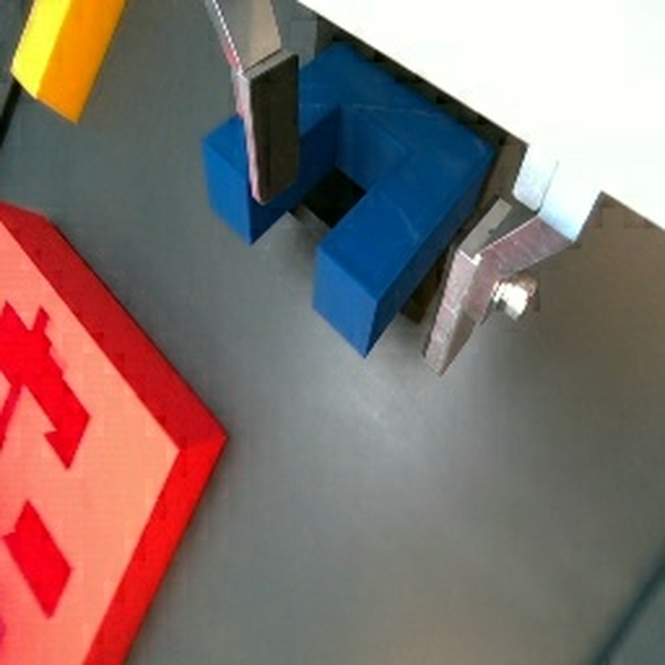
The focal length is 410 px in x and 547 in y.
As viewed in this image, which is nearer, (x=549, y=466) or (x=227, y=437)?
(x=549, y=466)

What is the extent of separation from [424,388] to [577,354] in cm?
8.0

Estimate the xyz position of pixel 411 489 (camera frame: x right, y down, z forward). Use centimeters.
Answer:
(5.1, 6.8, 23.8)

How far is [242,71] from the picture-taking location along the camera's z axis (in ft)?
0.467

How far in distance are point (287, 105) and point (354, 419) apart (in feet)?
0.480

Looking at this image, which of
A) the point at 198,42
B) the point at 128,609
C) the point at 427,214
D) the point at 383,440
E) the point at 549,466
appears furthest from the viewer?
the point at 198,42

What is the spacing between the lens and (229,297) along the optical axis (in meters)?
0.285

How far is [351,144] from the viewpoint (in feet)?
0.698

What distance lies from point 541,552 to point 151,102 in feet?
1.151

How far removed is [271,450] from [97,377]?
0.377 ft

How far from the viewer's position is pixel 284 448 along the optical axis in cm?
26.7

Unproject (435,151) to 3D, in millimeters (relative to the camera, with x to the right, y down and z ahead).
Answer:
(53, -66, 195)

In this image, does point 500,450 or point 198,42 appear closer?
point 500,450

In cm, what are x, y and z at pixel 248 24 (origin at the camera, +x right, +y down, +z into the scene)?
(-2.6, -8.0, 13.9)

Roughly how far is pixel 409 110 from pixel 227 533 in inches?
9.07

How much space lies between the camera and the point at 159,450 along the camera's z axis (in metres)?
0.235

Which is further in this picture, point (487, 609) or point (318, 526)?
point (318, 526)

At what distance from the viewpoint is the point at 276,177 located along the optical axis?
0.557 feet

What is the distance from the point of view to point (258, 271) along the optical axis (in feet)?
0.913

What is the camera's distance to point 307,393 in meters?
0.262

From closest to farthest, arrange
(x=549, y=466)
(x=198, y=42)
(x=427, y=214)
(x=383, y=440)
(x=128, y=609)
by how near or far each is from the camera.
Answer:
(x=427, y=214), (x=549, y=466), (x=383, y=440), (x=128, y=609), (x=198, y=42)

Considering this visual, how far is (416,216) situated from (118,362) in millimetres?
197

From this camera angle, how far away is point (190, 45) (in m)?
0.305
